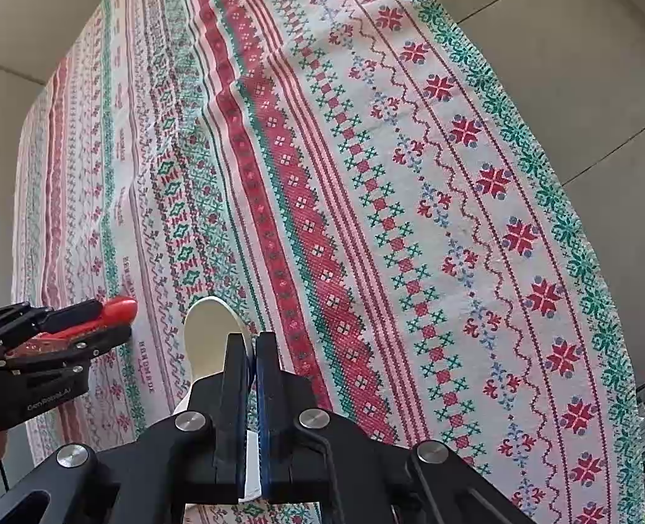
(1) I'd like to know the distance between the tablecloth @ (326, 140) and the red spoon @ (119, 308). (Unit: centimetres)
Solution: approx. 20.6 cm
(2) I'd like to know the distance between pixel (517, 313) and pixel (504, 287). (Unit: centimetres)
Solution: approx. 1.4 cm
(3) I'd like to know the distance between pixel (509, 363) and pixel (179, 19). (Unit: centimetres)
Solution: approx. 39.8 cm
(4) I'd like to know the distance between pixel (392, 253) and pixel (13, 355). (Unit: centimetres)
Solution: approx. 25.3 cm
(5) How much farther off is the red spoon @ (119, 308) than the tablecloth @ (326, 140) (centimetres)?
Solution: approx. 5.9 cm
